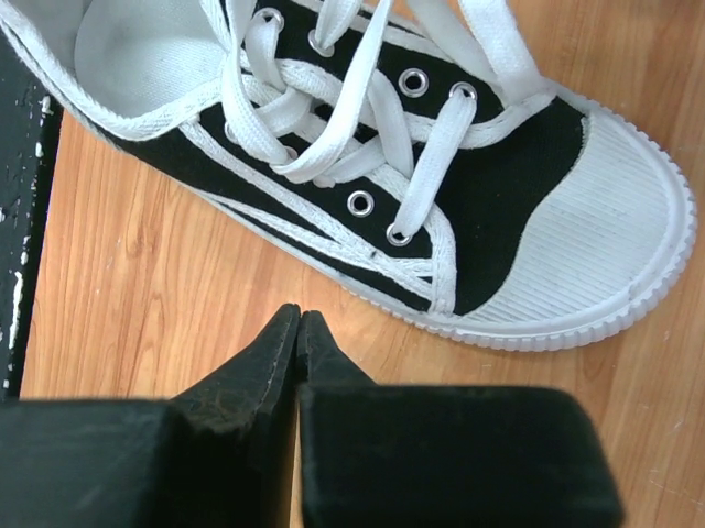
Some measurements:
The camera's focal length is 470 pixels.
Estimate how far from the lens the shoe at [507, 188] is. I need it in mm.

~153 mm

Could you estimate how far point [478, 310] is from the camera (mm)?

~157 mm

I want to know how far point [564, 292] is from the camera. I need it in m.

~0.150 m

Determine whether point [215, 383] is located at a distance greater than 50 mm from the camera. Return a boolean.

True

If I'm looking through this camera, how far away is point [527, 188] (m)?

~0.152 m

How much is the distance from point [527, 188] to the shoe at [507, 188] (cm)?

~0.6 cm

